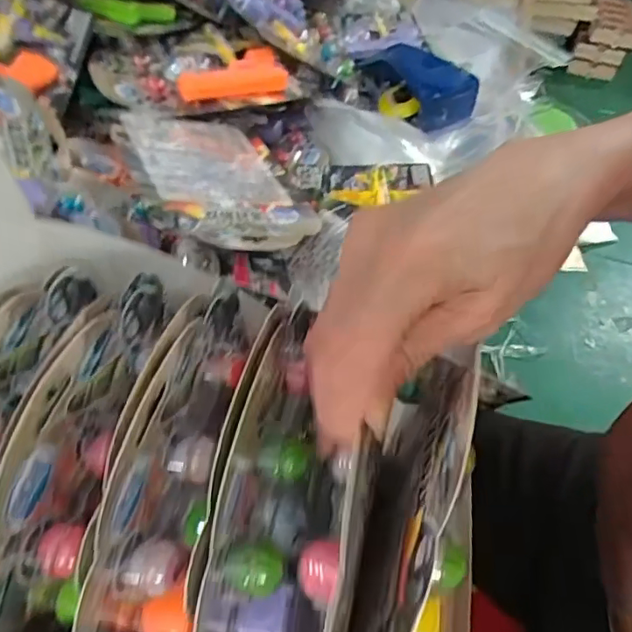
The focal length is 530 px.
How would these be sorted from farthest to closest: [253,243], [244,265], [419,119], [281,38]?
[419,119]
[281,38]
[244,265]
[253,243]

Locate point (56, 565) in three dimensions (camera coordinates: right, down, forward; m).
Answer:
(-0.089, 0.086, 0.183)

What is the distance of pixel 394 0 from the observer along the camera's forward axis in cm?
81.8

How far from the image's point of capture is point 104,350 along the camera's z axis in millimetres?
212

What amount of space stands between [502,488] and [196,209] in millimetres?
356

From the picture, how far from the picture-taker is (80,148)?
0.44 meters

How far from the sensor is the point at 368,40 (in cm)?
74.8

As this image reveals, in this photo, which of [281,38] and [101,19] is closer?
[101,19]

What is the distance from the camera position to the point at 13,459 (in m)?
0.17

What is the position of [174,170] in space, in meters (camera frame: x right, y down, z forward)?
(-0.112, -0.115, 0.420)

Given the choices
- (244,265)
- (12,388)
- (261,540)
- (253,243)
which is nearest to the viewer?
(261,540)

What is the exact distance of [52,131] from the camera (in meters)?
0.44

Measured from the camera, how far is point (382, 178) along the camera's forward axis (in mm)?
541

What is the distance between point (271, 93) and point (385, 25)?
37.6cm

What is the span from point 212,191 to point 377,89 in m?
0.38

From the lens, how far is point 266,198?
0.44 metres

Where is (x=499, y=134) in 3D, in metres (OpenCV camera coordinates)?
(0.227, -0.225, 0.659)

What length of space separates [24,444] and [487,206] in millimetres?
171

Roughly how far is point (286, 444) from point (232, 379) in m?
0.04

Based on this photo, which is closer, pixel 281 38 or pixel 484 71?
pixel 281 38

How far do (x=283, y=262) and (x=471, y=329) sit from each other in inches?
11.71

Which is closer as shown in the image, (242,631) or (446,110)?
(242,631)

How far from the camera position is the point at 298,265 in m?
0.46
